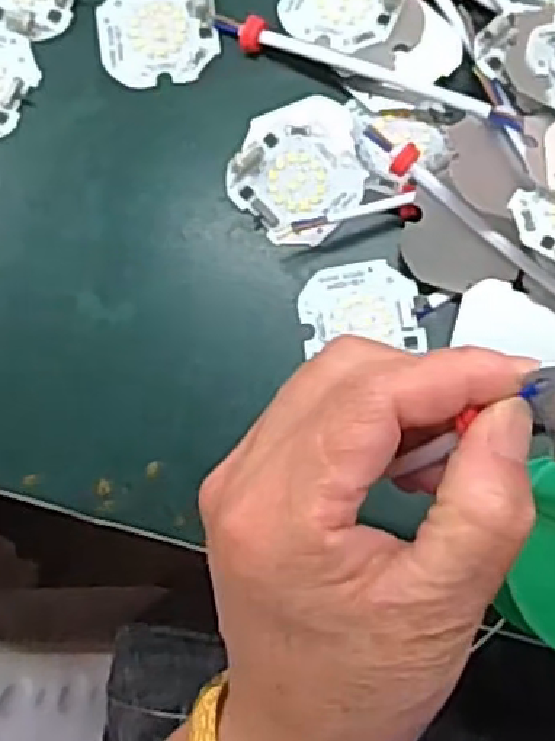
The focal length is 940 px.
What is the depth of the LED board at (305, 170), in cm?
37.8
